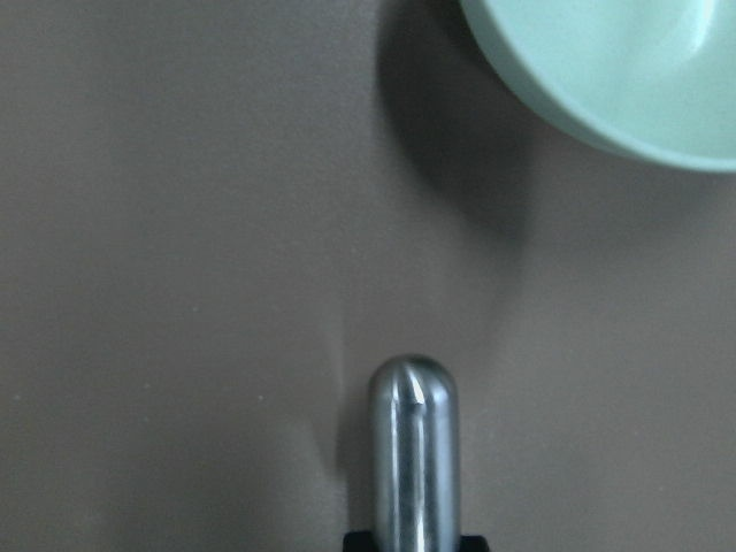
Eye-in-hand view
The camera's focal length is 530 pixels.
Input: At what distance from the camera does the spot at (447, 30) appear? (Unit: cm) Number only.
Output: 17.3
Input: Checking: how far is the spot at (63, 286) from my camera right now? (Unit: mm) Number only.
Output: 168
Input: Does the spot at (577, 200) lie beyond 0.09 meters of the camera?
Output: yes
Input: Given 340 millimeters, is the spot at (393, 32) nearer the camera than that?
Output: yes
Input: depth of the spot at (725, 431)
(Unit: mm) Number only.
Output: 197
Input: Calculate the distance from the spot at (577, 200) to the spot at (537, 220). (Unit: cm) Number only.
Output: 1.6
